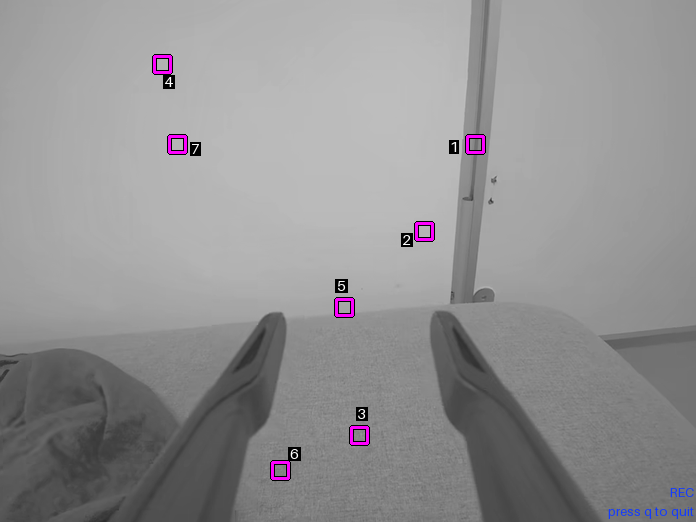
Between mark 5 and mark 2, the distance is 7.9 inches.
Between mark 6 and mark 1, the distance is 21.8 inches.
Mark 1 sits 23.9 inches from the camera.
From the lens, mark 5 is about 26.3 inches away.
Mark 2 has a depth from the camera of 24.4 inches.
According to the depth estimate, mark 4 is 19.0 inches from the camera.
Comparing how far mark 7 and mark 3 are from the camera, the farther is mark 7.
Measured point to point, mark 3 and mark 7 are 18.3 inches apart.
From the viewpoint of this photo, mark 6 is 11.2 inches away.
